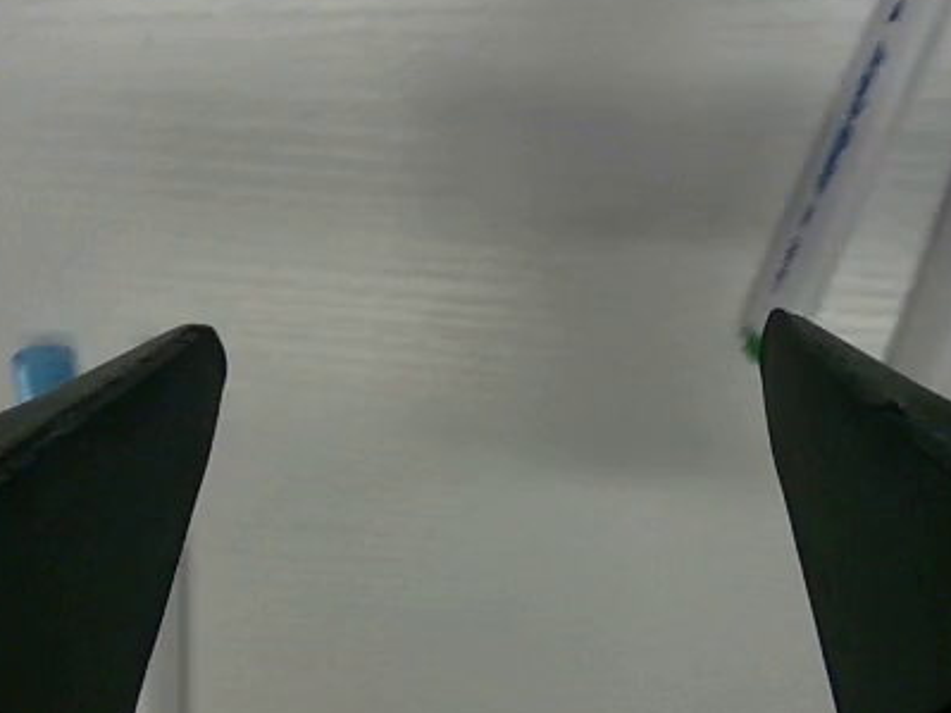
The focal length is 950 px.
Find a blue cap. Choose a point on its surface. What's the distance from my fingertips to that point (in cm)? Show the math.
Where the fingertips would meet: pixel (488, 341), depth ≈ 14.9 cm
Blue cap: pixel (44, 366), depth ≈ 23.1 cm
Ahead = object depth − fingertip depth = 23.1 − 14.9 = 8.2 cm
Right of the fingertips ≈ -11.2 cm
Down from the fingertips ≈ 1.7 cm
Distance = √(ahead² + right² + down²) = √(8.2² + (-11.2)² + 1.7²) = 14.0 cm
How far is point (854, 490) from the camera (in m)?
0.11
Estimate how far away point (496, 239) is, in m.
0.21
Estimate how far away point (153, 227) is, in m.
0.22
